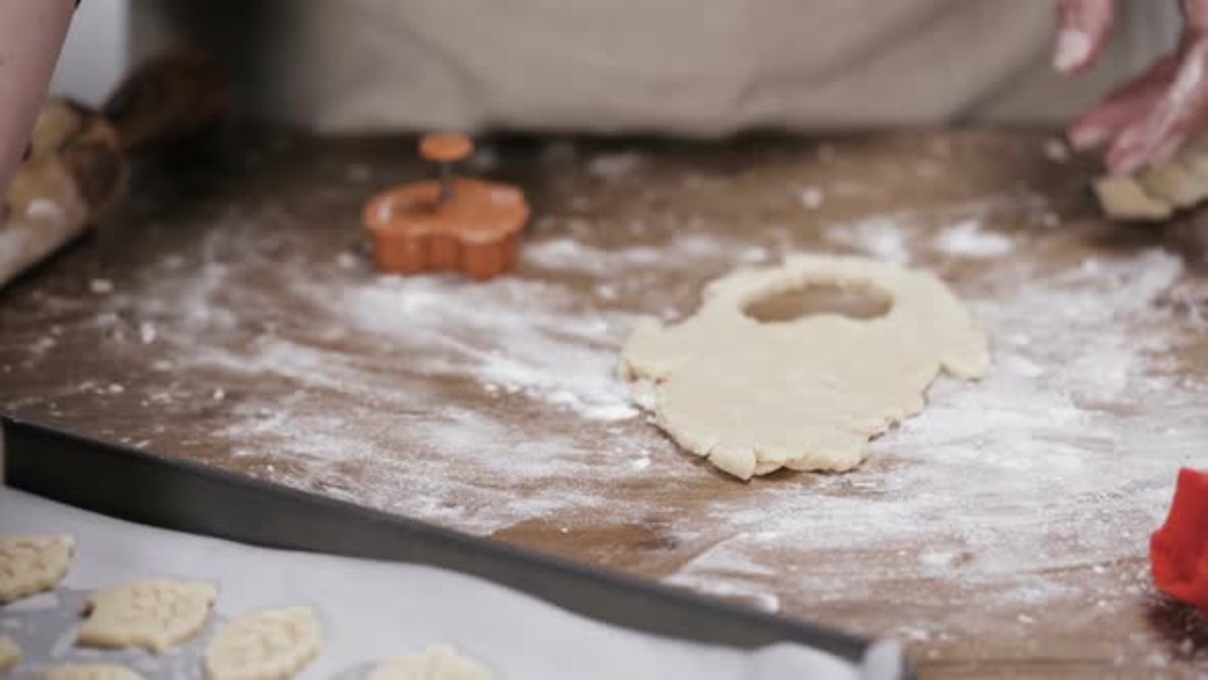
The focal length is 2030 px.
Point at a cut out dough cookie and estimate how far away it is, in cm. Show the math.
Pixel: (799, 367)
Edge pixels: (635, 396), (979, 334)
Size in the image = √((979 − 635)² + (396 − 334)²) = 350 px
Real size ≈ 14.1 cm
Distance = focal length × real size ÷ size in the image = 2030 × 14.1 ÷ 350 = 81.8 cm
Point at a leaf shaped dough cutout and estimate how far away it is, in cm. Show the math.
Pixel: (146, 615)
Edge pixels: (80, 629), (213, 601)
Size in the image = √((213 − 80)² + (629 − 601)²) = 136 px
Real size ≈ 4.7 cm
Distance = focal length × real size ÷ size in the image = 2030 × 4.7 ÷ 136 = 70.2 cm
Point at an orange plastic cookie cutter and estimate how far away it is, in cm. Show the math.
Pixel: (447, 220)
Edge pixels: (365, 222), (527, 218)
Size in the image = √((527 − 365)² + (222 − 218)²) = 162 px
Real size ≈ 7.2 cm
Distance = focal length × real size ÷ size in the image = 2030 × 7.2 ÷ 162 = 90.2 cm
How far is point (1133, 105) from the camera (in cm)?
92.9
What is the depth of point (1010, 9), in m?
1.017
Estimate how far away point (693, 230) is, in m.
0.948
